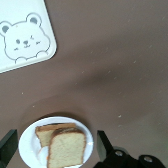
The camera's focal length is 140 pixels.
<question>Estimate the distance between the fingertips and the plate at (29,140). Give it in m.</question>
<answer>0.284 m.</answer>
